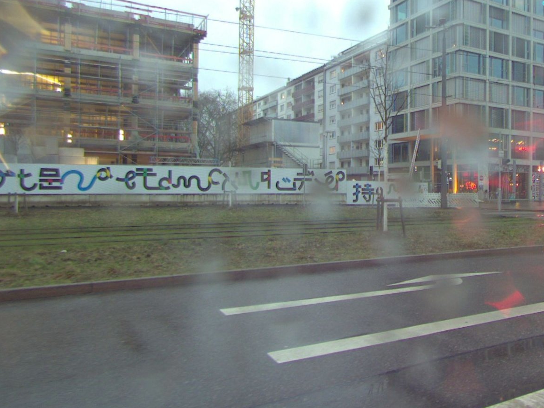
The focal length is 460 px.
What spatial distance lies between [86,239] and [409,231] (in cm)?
886

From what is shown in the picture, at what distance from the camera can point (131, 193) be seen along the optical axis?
35658 mm

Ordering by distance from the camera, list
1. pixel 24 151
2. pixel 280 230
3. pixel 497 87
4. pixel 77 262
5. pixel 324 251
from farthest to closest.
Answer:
pixel 497 87
pixel 24 151
pixel 280 230
pixel 324 251
pixel 77 262

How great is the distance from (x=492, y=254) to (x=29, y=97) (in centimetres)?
4113

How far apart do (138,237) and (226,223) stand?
191 inches

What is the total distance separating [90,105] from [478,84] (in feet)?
142

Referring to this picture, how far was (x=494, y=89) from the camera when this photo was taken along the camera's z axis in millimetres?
55308

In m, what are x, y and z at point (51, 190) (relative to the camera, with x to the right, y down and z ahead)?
(-15.16, -0.97, 34.33)

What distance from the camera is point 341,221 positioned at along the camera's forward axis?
1773cm

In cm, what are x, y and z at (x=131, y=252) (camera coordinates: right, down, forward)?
(-292, 97, 1022)

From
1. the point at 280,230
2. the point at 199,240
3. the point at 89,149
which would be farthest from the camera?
the point at 89,149

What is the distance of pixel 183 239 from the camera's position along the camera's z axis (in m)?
12.6

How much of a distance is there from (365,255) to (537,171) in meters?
56.1

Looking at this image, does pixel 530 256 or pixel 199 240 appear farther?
pixel 199 240

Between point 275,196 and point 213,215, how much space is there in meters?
17.7

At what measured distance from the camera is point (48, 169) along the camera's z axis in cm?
3427

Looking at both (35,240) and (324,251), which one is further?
(35,240)

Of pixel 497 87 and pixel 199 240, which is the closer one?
pixel 199 240

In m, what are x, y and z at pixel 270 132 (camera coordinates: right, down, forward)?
(-0.11, -7.77, 51.91)

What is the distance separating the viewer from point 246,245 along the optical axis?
11.4 m

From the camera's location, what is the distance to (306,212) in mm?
22256

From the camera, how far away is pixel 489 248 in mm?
9053

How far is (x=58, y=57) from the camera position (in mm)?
39318
